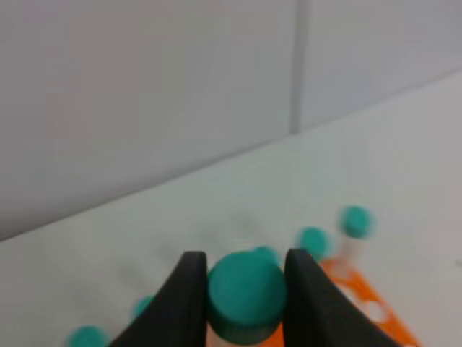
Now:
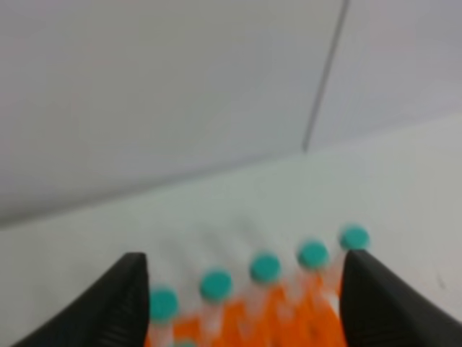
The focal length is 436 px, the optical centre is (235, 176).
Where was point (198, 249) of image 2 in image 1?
[194, 232]
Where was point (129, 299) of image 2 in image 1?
on the gripper
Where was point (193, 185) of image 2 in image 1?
[185, 166]
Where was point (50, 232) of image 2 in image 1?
[40, 228]
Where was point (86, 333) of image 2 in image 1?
on the gripper
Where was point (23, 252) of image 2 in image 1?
[13, 252]
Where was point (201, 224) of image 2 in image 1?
[196, 205]
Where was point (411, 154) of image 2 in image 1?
[412, 112]
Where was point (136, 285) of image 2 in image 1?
on the gripper
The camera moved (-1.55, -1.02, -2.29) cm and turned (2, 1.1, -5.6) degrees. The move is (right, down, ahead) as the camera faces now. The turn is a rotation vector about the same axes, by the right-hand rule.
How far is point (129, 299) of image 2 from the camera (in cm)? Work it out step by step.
Match in image 1: it moves with the camera, so can't triangulate
Depth ≈ 10.2 cm
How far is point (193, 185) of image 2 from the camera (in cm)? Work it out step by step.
Match in image 1: (185, 166)
Lens distortion: small
Without the rotation = (185, 166) rotated by (-2, -1.1, 5.6) degrees = (177, 176)
Disparity in x = 177 − 193 = -16 px
Pixels from centre = 177 − 235 = -58 px
Depth = (focal length × move right − pixels from centre × move ahead) / disparity = (436 × (-1.55) − (-58) × (-2.29)) / (-16) = (-675.8 − 132.82) / (-16) = -808.62 / (-16) = 50.5 cm
